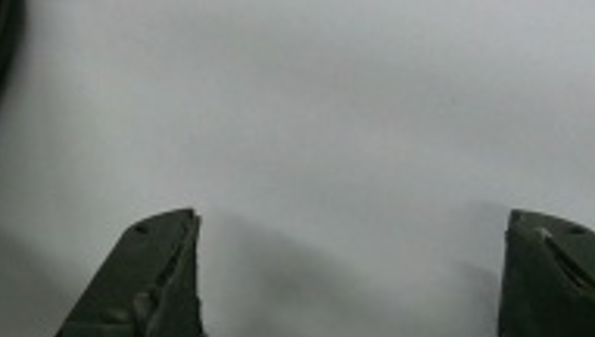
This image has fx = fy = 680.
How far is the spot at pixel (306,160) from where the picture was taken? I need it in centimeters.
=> 12.8
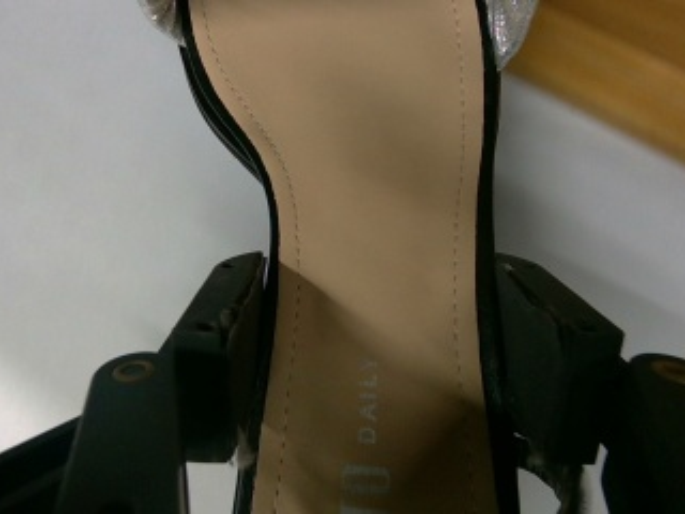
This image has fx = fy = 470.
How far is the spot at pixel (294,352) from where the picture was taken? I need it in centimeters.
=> 8.2
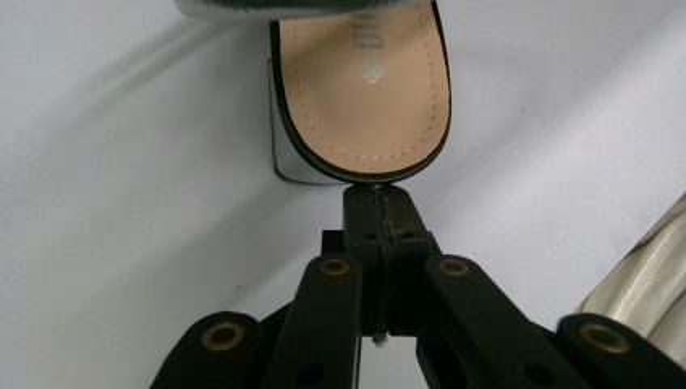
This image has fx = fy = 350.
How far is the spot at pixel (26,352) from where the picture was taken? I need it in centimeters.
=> 12.7
